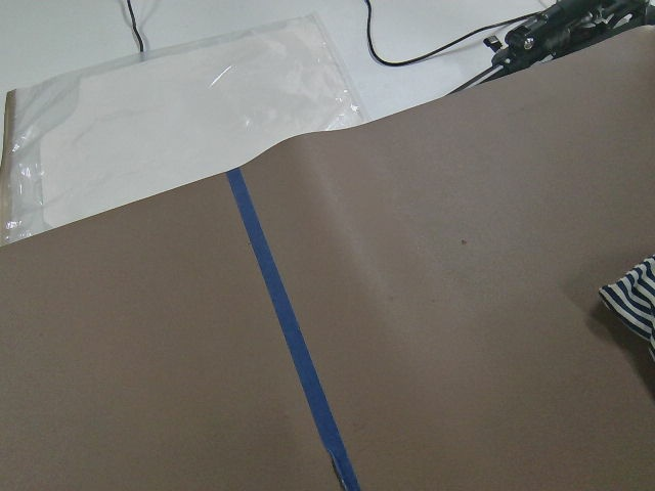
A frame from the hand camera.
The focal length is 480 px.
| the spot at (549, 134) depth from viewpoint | 340 millimetres |
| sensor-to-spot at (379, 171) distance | 333 millimetres |
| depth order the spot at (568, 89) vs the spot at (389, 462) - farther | the spot at (568, 89) |
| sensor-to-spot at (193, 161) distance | 480 millimetres |
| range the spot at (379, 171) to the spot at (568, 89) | 162 millimetres |
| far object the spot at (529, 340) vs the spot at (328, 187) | the spot at (328, 187) |
